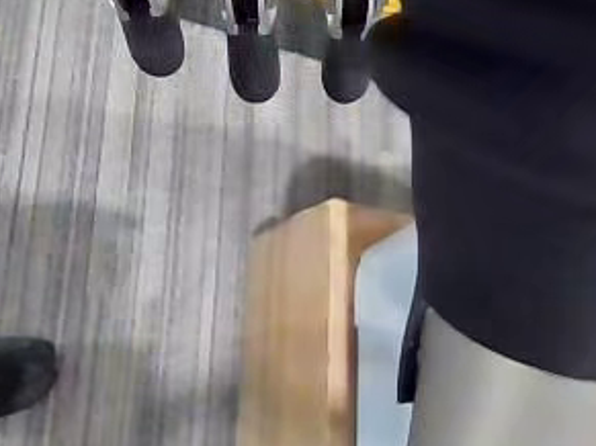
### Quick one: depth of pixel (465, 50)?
The depth is 0.06 m.

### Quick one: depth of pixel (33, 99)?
The depth is 0.61 m.

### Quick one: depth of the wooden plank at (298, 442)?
The depth is 0.62 m.

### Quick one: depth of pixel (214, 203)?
The depth is 0.64 m.

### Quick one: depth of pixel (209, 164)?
The depth is 0.65 m.

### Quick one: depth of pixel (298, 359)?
The depth is 0.63 m.

